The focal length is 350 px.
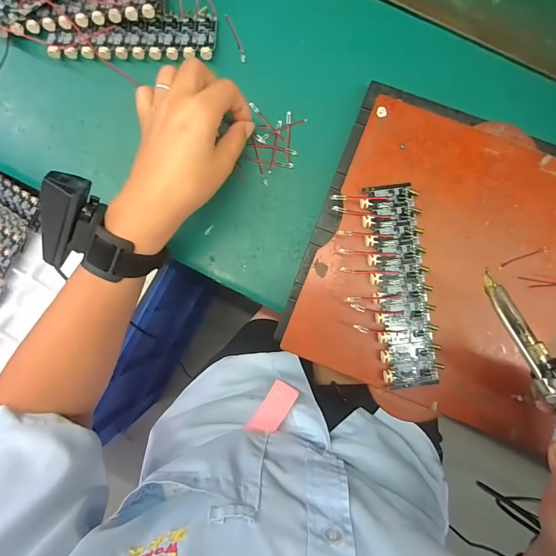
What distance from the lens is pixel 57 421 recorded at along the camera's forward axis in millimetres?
266

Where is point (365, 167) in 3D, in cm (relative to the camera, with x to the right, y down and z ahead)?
(7.3, -9.2, 29.4)

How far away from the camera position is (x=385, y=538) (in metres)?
0.248

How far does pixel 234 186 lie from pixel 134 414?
2.213 feet

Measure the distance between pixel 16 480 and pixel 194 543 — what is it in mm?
122

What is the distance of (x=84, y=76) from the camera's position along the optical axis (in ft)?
1.096

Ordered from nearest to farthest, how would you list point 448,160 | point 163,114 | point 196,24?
point 163,114 → point 448,160 → point 196,24

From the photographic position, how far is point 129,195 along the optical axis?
0.262m

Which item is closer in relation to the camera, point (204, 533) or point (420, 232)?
point (204, 533)

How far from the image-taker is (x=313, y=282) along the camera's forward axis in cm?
29.6

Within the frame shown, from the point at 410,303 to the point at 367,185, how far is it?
10.3 centimetres

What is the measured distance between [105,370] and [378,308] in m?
0.241

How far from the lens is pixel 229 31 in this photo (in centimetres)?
33.8

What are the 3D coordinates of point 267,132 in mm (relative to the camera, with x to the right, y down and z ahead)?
(-10, -138, 333)

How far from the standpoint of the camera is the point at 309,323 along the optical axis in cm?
29.4

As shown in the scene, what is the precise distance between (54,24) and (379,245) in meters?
0.359

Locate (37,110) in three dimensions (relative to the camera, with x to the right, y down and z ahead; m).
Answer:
(-0.230, -0.160, 0.336)

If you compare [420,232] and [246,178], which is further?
[246,178]

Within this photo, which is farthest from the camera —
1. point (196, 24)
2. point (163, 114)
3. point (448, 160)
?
point (196, 24)

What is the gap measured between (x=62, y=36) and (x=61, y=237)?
0.681 ft

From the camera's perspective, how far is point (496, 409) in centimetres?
28.4

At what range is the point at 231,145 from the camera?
0.958 ft

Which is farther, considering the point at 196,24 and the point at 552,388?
the point at 196,24
